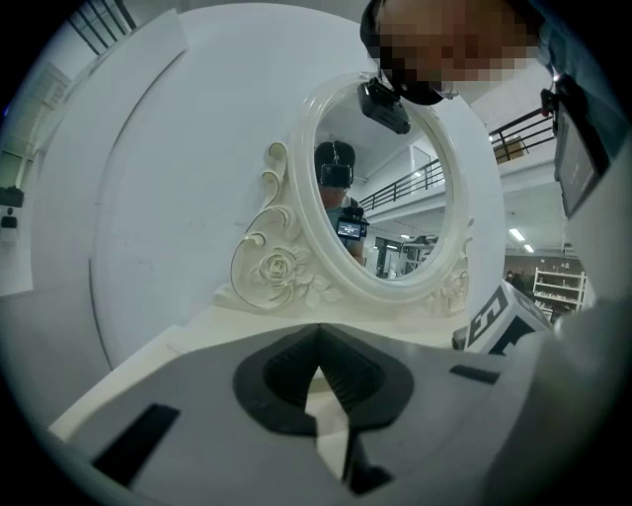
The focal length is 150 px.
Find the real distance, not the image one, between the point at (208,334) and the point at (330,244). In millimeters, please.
232 millimeters
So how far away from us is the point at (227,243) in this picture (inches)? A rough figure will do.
11 inches
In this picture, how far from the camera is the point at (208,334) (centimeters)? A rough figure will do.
16 centimeters
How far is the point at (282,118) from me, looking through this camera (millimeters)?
288 millimeters
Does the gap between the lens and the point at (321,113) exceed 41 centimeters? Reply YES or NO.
NO
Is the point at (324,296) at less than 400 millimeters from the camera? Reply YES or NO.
YES
